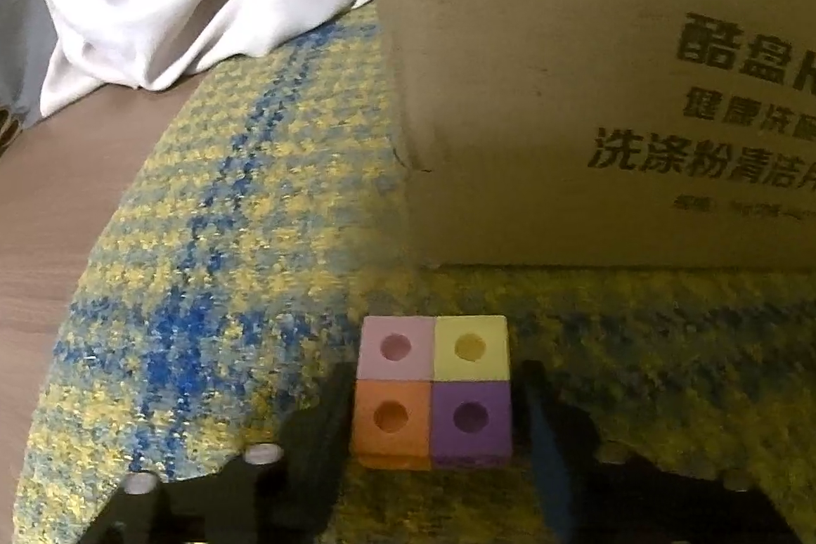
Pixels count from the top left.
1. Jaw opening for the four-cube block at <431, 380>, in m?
approx. 0.039m
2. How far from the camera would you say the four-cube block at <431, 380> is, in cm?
approx. 10.8cm
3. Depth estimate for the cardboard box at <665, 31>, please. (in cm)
approx. 7.5cm
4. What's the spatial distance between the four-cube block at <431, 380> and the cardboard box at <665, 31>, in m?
approx. 0.101m
